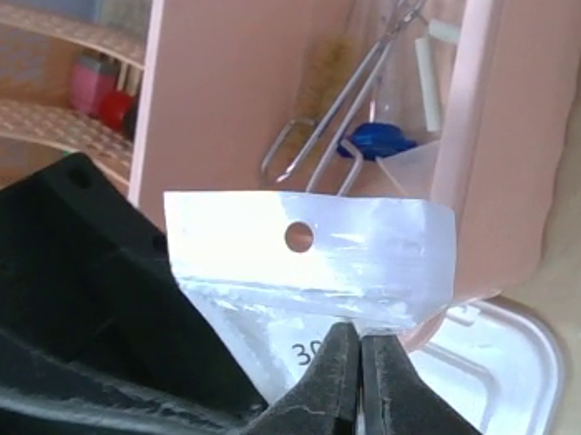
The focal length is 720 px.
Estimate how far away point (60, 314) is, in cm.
20.1
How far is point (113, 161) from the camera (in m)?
0.58
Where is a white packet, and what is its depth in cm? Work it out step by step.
Location: (289, 261)
Edge pixels: (186, 296), (452, 296)
Size in pixels = 452 − 186 = 266 px
True size ≈ 5.4 cm
Depth = focal length × true size ÷ size in pixels = 720 × 5.4 ÷ 266 = 14.6 cm
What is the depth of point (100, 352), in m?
0.21
